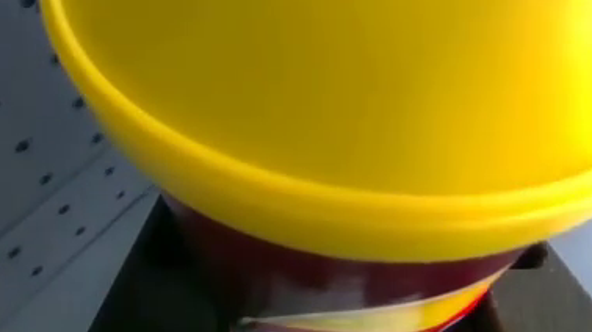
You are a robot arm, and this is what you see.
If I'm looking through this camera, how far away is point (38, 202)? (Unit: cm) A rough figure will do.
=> around 22 centimeters
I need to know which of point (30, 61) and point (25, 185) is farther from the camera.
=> point (25, 185)
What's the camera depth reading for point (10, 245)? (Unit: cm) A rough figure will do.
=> around 22 centimeters
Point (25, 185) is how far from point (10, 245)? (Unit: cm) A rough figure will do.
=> around 3 centimeters
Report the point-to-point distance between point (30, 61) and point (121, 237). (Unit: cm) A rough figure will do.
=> around 11 centimeters
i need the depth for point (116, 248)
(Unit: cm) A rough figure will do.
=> around 26 centimeters
